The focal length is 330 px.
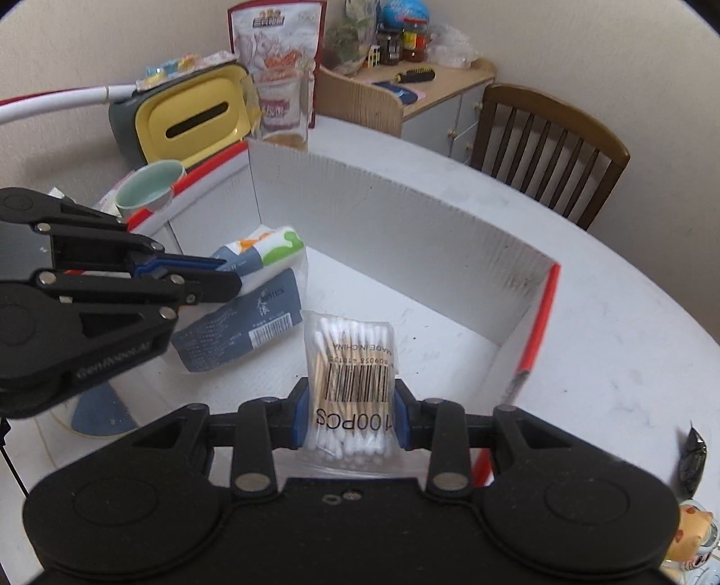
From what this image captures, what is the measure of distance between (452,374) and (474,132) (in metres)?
0.88

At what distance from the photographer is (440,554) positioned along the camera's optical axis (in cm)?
3.9

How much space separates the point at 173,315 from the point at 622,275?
0.47 meters

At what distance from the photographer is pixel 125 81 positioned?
1.184 feet

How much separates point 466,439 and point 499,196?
1.339ft

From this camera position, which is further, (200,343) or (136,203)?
(136,203)

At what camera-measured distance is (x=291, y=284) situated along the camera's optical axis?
226 millimetres

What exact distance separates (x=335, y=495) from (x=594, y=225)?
119.5cm

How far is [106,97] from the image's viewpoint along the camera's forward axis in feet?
0.97

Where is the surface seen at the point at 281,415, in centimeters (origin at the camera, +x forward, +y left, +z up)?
(9.6, 2.2, -3.3)

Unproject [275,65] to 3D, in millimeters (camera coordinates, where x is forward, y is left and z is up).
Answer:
(407, 119, 369)

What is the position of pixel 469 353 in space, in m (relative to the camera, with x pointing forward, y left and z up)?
(0.266, -0.097, -0.039)

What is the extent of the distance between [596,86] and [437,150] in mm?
559

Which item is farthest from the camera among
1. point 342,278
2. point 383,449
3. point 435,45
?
point 435,45

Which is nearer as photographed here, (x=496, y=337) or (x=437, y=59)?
(x=496, y=337)

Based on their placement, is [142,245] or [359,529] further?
[142,245]

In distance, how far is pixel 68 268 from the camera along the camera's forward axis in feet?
0.36

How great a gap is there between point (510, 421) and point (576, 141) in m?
1.01

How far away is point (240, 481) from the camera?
5.6 centimetres

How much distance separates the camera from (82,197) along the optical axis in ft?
1.35

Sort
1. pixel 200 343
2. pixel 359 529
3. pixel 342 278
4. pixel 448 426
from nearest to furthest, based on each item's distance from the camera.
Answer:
1. pixel 359 529
2. pixel 448 426
3. pixel 200 343
4. pixel 342 278

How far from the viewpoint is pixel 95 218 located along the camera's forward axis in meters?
0.13

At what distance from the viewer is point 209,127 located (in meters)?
0.39
